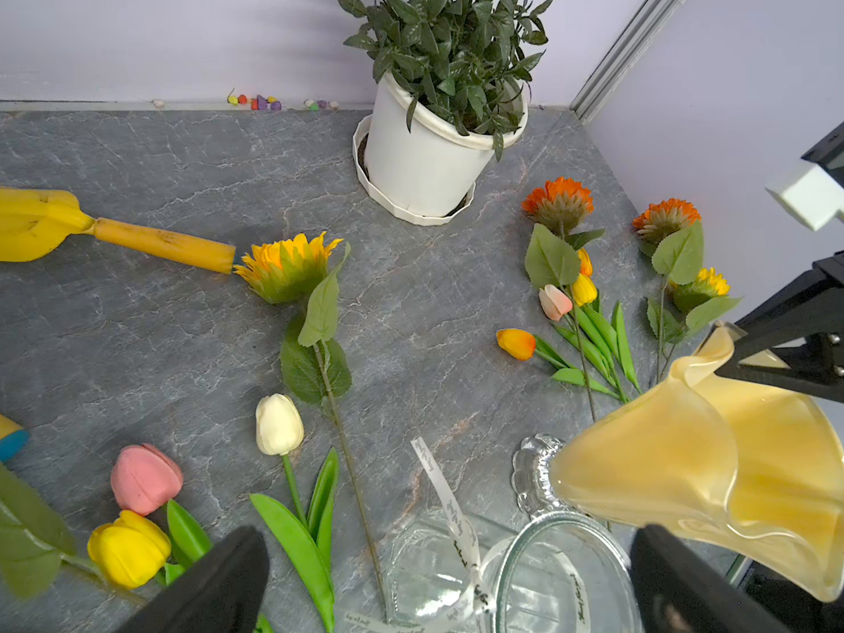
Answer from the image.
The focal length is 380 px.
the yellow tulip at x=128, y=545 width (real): 4 centimetres
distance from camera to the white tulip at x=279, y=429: 30 centimetres
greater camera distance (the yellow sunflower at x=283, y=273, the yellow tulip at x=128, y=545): the yellow sunflower
